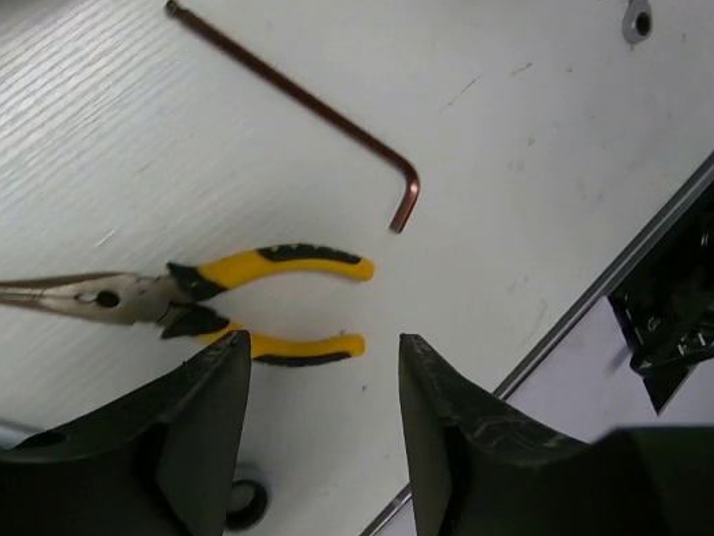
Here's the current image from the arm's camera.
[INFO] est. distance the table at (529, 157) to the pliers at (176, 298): 213mm
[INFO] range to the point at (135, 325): 229mm
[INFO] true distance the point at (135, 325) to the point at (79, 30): 120mm
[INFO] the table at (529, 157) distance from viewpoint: 316mm
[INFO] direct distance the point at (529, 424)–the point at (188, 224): 187mm
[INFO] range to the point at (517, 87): 305mm
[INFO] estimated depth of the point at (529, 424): 83mm
